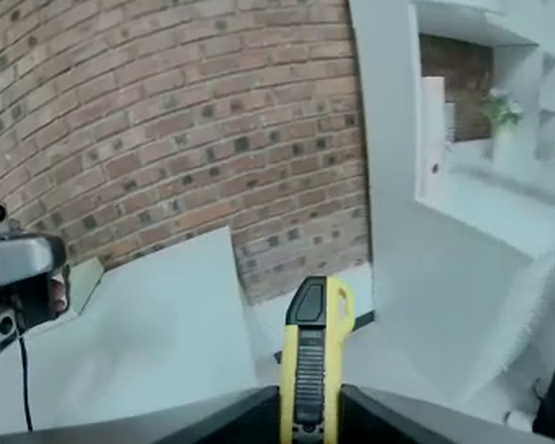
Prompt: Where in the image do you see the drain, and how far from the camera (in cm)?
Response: Can't see any drain.

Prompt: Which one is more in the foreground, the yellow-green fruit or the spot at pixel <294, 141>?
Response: No yellow-green fruit in view.

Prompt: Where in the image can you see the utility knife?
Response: <309, 426>

